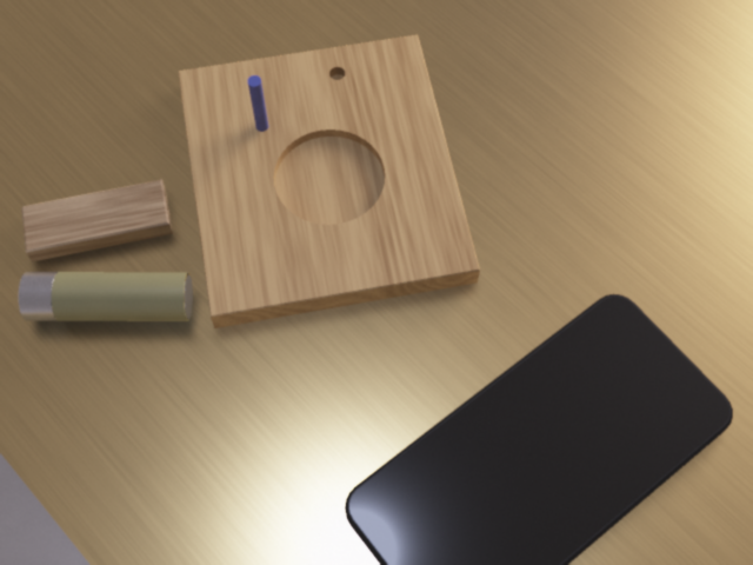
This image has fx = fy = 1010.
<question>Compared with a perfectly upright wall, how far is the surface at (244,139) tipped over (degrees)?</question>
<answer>90</answer>
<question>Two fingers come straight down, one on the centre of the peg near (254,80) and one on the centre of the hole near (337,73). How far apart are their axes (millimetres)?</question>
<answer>46</answer>
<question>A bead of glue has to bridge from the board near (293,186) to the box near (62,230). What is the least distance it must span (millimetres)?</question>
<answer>13</answer>
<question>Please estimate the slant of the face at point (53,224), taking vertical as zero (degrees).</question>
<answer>90</answer>
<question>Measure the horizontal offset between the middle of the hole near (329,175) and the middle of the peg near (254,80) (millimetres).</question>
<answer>42</answer>
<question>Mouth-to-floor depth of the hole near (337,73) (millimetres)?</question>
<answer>6</answer>
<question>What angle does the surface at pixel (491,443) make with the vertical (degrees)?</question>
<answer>90</answer>
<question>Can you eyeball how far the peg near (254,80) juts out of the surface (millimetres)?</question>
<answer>34</answer>
